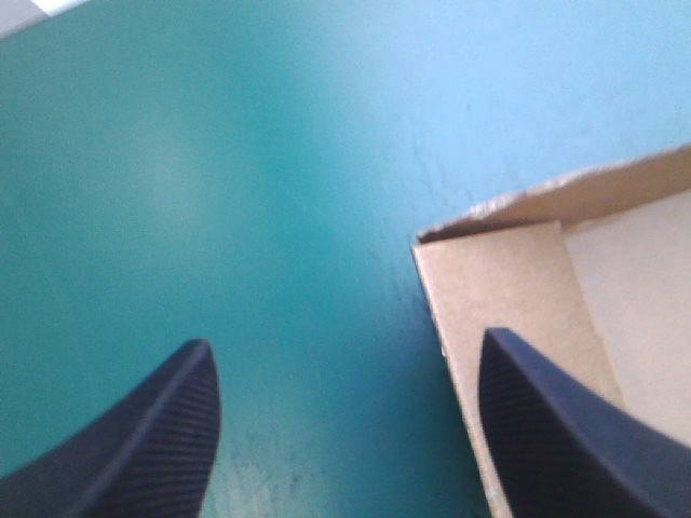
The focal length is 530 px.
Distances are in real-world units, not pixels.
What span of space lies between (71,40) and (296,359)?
30.7cm

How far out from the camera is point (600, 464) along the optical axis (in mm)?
68

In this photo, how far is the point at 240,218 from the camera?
0.368 m

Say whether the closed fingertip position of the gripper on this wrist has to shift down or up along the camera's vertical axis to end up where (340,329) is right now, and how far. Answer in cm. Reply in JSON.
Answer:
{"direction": "down", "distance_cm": 3.1}

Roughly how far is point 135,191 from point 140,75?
90 millimetres

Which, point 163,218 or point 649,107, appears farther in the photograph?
point 163,218

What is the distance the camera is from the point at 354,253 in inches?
13.61

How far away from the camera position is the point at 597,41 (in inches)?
12.83

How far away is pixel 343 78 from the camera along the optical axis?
0.364m

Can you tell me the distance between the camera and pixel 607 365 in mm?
299

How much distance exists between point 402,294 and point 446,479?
11.0cm

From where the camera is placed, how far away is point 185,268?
0.372m

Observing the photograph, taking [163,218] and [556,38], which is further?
[163,218]

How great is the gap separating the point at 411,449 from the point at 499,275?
129 mm

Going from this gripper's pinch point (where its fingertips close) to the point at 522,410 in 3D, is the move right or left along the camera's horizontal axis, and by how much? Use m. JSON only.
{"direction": "right", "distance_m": 0.030}

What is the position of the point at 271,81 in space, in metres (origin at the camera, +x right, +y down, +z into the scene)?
(-0.049, -0.107, 0.378)

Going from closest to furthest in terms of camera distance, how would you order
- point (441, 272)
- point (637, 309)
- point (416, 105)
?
point (441, 272) < point (637, 309) < point (416, 105)

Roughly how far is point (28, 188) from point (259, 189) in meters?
0.187

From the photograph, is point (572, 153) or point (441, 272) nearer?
point (441, 272)

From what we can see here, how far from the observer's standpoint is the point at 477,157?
335mm

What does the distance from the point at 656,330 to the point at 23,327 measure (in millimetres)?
418

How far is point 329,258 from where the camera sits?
1.144 ft

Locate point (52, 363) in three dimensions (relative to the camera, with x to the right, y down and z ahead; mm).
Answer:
(-206, 93, 384)

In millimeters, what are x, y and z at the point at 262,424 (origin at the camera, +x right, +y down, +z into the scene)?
(-50, 123, 344)

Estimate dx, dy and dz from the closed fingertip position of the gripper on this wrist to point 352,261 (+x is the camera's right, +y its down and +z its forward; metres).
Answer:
(0.006, -0.013, 0.225)

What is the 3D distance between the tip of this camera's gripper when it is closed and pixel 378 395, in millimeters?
221

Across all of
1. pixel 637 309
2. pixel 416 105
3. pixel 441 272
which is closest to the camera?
pixel 441 272
